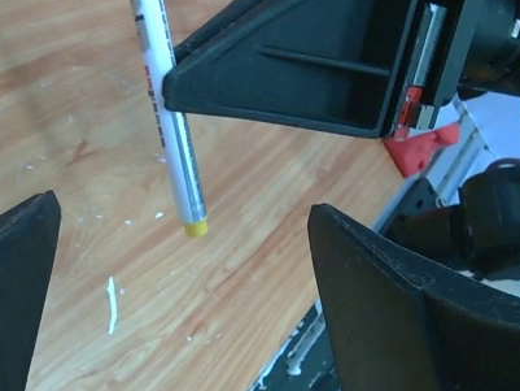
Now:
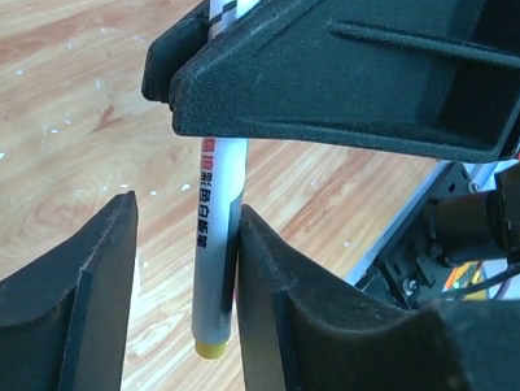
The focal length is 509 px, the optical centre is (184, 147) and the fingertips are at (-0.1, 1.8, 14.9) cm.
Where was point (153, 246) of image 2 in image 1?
[130, 273]
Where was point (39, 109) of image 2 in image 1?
[14, 147]
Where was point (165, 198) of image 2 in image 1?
[139, 226]
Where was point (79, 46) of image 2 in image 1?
[52, 84]
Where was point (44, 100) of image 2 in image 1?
[19, 138]
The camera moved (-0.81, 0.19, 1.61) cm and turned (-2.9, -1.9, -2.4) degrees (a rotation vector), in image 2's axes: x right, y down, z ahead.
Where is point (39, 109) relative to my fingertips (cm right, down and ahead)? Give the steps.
In image 1: (14, 147)
Lens distortion: small
With the camera's turn undone = (14, 147) rotated by (2.9, 1.9, 2.4) degrees = (33, 115)
Parallax in x = 33 - 39 = -6 px, too small to triangulate
Depth by eye ~ 30.0 cm
Right of the camera = (x - centre x) * depth / focal length = (39 - 184) * 30.0 / 509 = -8.5 cm
Down from the camera = (y - centre y) * depth / focal length = (109 - 147) * 30.0 / 509 = -2.2 cm
Offset = (right, down, depth) - fingertips = (-8.5, -2.2, 30.0) - (-0.1, 1.8, 14.9) = (-8.4, -4.0, 15.1) cm
Would the fingertips close on that exact spot? no
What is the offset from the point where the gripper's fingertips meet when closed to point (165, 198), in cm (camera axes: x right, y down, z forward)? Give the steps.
In image 1: (139, 226)
Lens distortion: small
With the camera's turn undone = (139, 226) rotated by (2.9, 1.9, 2.4) degrees = (154, 198)
Parallax in x = 154 - 165 = -11 px
Pixels from centre = 154 - 184 = -30 px
Depth = (focal length * move right - pixels from centre * move ahead) / parallax = (509 * (-0.81) - (-30) * 1.61) / (-11) = (-412.29 - (-48.3)) / (-11) = -363.99 / (-11) = 33.1 cm
Right of the camera = (x - centre x) * depth / focal length = (165 - 184) * 33.1 / 509 = -1.2 cm
Down from the camera = (y - centre y) * depth / focal length = (198 - 147) * 33.1 / 509 = 3.3 cm
Offset = (right, down, depth) - fingertips = (-1.2, 3.3, 33.1) - (-0.1, 1.8, 14.9) = (-1.1, 1.5, 18.2) cm
Would the fingertips close on that exact spot? no
